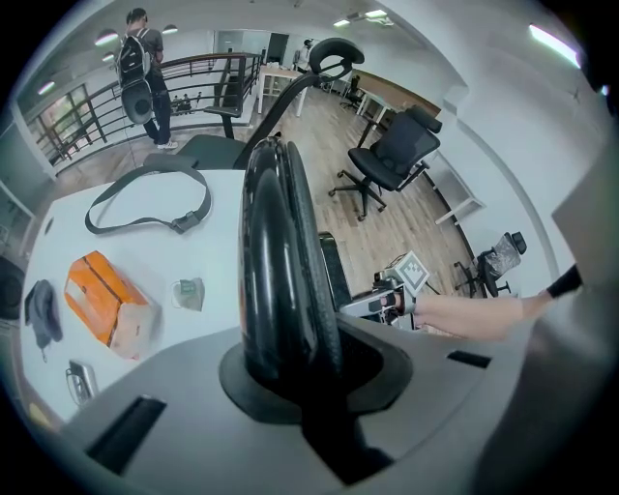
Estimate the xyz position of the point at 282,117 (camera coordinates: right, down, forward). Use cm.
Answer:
(-48.3, -222.0, 204.7)

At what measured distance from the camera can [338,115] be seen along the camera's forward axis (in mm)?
2860

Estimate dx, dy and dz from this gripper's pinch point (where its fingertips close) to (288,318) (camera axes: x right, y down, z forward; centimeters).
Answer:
(-1.8, -1.9, -4.7)

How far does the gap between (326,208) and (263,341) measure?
135.4cm

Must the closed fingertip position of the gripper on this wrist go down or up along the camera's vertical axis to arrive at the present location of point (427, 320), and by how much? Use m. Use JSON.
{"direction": "down", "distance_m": 0.107}

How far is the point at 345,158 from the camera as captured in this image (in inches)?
74.13

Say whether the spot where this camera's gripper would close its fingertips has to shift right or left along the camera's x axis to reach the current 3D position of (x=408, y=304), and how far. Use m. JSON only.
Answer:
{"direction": "right", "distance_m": 0.173}

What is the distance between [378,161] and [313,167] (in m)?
0.716

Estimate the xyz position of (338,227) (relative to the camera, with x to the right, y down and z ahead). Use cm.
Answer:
(24.6, -15.1, 128.8)

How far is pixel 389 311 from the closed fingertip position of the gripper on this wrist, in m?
0.230

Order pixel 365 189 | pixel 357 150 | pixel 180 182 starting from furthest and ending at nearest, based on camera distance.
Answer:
1. pixel 365 189
2. pixel 357 150
3. pixel 180 182

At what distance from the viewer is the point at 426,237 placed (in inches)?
65.09

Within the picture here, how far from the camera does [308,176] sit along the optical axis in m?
1.482

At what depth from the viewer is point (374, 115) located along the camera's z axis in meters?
3.396

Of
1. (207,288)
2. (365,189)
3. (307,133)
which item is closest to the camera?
(207,288)

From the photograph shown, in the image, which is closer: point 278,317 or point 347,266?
point 278,317

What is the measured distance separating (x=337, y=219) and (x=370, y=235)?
37.5 centimetres

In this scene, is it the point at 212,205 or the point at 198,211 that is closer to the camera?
the point at 198,211

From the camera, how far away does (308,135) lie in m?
1.914

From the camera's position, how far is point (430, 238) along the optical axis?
167.9 centimetres

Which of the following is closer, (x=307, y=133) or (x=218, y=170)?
(x=218, y=170)

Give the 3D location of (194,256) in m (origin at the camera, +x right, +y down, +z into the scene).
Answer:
(-0.182, 0.019, 0.194)

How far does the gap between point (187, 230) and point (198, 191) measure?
0.080 meters

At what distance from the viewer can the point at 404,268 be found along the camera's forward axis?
252mm

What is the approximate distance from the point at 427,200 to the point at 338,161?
1.802 m

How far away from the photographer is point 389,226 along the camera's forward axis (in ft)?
4.930

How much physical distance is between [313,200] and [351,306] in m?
1.227
